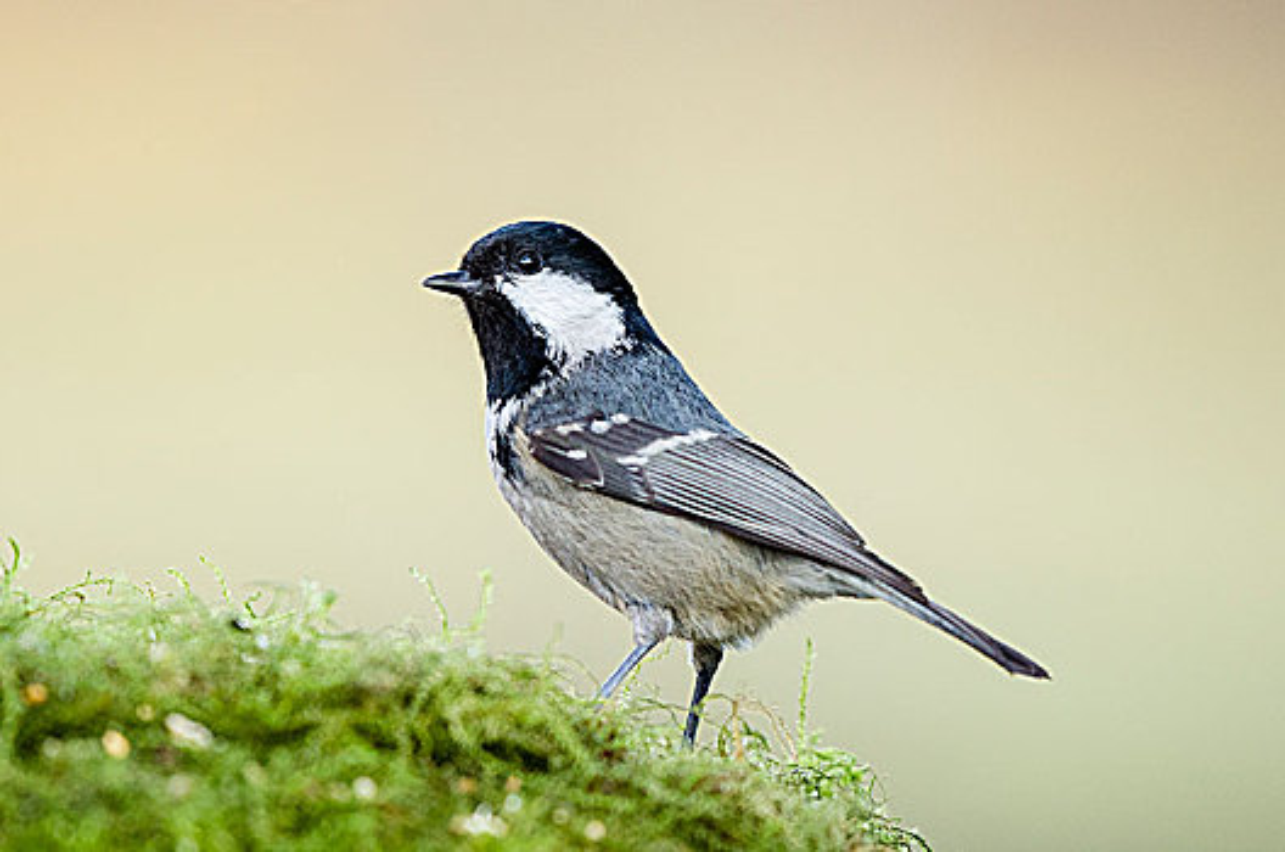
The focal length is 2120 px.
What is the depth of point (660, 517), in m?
0.305
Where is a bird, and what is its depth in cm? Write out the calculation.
Pixel: (653, 466)
Edge pixels: (453, 271), (1023, 675)
Apparent span = sqrt((1023 - 453)^2 + (675 - 271)^2) = 699 px
Physical span: about 10.2 cm
Depth = focal length * physical span / apparent span = 2120 * 10.2 / 699 = 30.9 cm
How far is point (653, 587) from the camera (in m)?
0.300
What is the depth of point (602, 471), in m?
0.307
